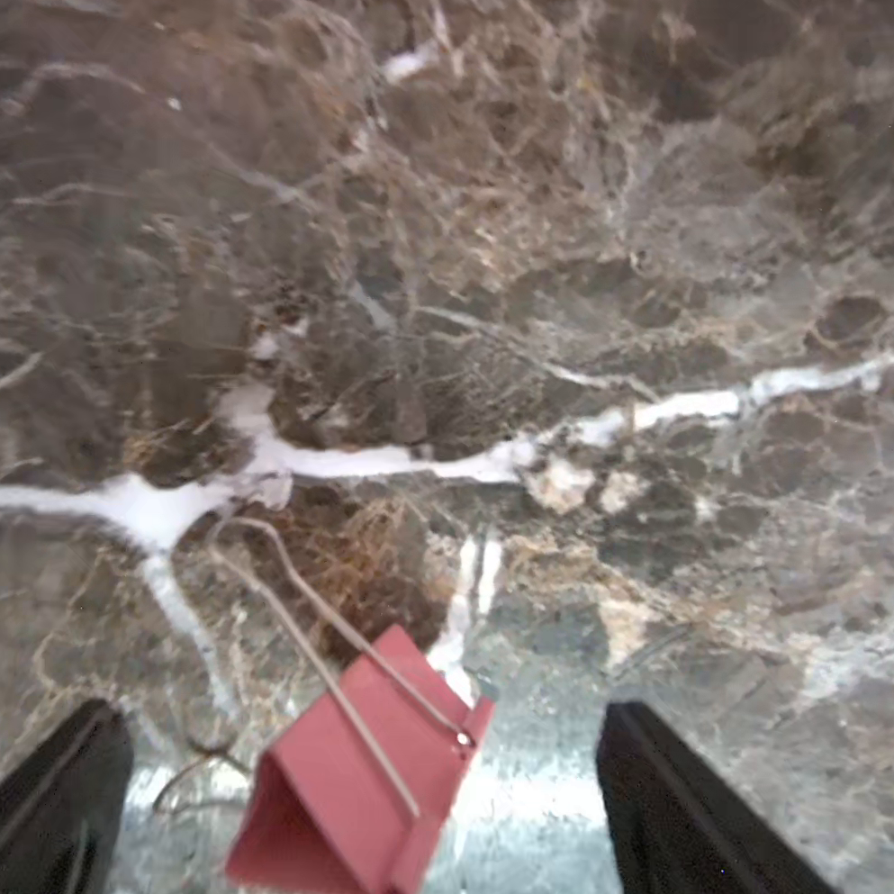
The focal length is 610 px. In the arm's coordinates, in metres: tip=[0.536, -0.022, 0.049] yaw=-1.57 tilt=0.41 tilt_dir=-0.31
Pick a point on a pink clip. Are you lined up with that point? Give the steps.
Pink clip: pixel (351, 794)
Going straight down, the gripper lands at: (361, 722)
Offset right in the picture ≈ -0.003 m
Offset up in the picture ≈ -0.007 m
Picture right, in the arm's axes = (cos(yaw), sin(yaw)) = (cos(-1.57), sin(-1.57)) = (0.001, -1.000)
Picture up, in the arm's axes = (-sin(yaw), cos(yaw)) = (1.000, 0.001)
Move = offset right * picture right + offset up * picture up = -0.003 * (0.001, -1.000) + (-0.007) * (1.000, 0.001) = (-0.007, 0.003) m
Goal = tip + move = (0.536, -0.022) + (-0.007, 0.003) = (0.529, -0.019) m
Distance to move = sqrt((-0.007)^2 + 0.003^2) = 0.008 m
Lined up (within 0.02 m)? 0.008 < 0.02, so yes
